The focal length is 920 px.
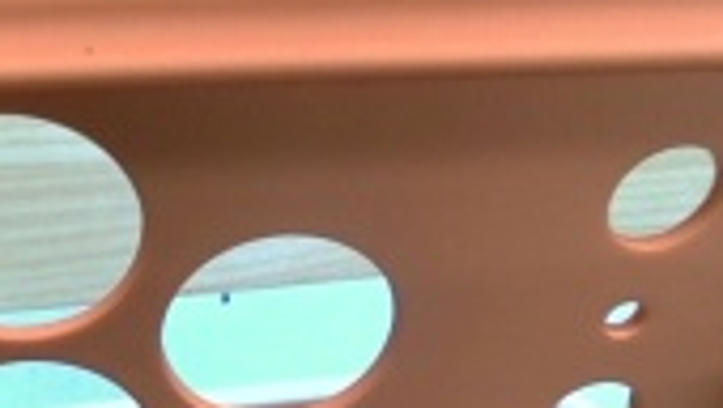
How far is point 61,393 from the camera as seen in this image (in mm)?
209

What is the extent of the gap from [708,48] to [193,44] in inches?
1.23

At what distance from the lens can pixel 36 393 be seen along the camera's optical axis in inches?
8.17

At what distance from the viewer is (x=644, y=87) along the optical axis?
6.2cm

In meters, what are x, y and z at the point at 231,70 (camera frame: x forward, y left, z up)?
(0.054, 0.008, 0.008)

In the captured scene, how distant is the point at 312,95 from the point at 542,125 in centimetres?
1.5

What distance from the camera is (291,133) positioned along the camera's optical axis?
5.8 centimetres

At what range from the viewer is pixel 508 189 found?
0.064 meters

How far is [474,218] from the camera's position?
0.213 ft

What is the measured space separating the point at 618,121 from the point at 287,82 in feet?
0.073

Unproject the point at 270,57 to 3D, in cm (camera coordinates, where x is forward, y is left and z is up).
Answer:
(5.5, 0.5, 0.8)

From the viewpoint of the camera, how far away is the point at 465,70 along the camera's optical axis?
0.058 metres

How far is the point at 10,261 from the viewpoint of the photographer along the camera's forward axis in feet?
0.841

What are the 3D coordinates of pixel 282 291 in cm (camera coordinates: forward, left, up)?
(24.6, 2.1, -2.3)

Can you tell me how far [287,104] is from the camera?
5.6 cm
